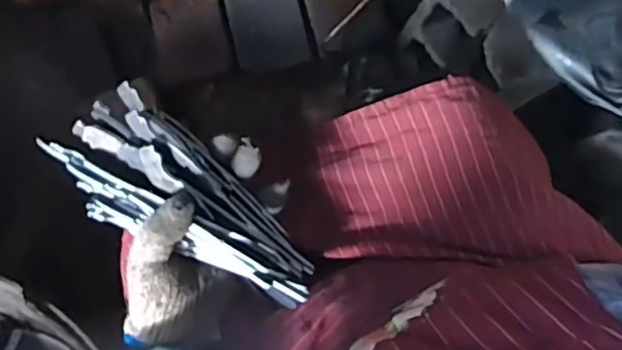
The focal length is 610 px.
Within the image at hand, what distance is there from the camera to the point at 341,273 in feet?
1.60

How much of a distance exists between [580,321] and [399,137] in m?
0.25

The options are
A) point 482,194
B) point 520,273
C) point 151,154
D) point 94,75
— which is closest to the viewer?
point 520,273

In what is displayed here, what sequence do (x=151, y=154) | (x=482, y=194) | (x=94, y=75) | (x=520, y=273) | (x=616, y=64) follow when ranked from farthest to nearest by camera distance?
(x=94, y=75)
(x=482, y=194)
(x=151, y=154)
(x=520, y=273)
(x=616, y=64)

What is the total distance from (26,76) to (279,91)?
0.44 meters

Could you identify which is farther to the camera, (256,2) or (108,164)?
(256,2)

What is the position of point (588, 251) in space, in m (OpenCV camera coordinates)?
(0.220, 0.061, 0.527)

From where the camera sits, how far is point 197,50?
0.95 metres

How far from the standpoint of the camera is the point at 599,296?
307 mm

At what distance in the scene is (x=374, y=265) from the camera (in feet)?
1.60

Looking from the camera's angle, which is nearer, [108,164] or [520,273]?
[520,273]

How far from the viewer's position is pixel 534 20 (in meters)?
0.33

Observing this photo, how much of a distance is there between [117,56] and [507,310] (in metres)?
0.79

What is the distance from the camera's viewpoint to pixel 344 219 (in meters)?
0.53

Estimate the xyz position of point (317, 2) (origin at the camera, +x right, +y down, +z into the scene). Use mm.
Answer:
(9, -269, 959)

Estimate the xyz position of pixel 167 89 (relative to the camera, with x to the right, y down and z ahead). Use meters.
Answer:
(-0.225, -0.134, 0.937)

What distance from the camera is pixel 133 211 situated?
0.44 m

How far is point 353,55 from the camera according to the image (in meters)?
0.96

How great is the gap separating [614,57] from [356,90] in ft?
2.13

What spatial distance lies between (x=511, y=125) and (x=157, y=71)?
22.72 inches

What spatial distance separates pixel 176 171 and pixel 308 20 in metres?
0.58

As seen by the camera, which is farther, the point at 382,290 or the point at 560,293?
the point at 382,290

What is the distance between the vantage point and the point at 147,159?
427mm
